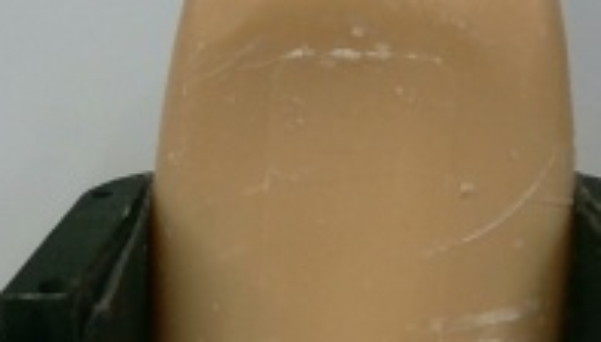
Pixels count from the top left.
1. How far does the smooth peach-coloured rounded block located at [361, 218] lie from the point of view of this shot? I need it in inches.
3.2 in
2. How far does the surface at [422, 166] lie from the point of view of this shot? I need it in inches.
3.2 in
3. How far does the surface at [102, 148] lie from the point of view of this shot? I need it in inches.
9.8 in
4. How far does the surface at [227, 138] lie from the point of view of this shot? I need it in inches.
3.3 in
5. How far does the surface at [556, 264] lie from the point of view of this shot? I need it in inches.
3.5 in
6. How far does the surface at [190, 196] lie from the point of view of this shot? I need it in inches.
3.4 in
